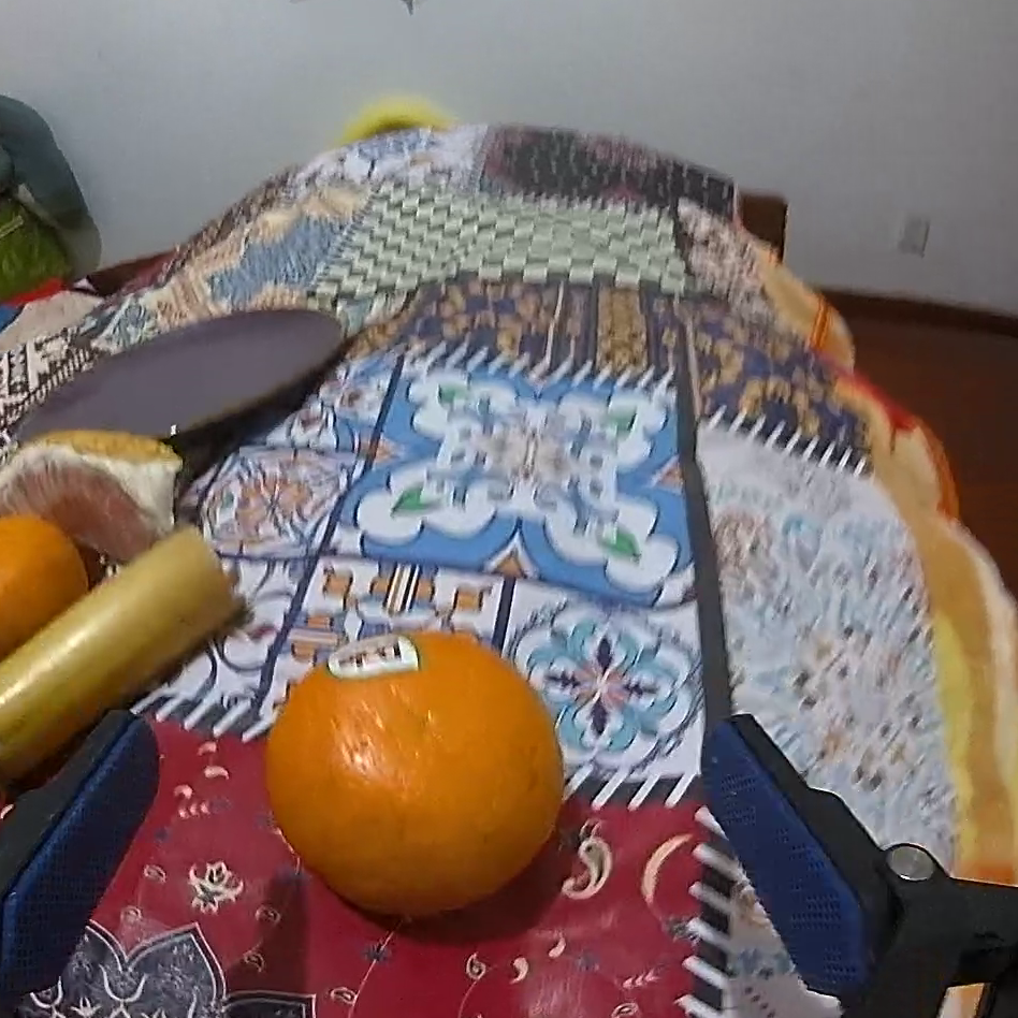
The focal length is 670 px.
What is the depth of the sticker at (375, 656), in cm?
14.6
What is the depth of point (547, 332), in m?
0.32
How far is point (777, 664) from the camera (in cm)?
18.3
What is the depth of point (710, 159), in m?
1.21
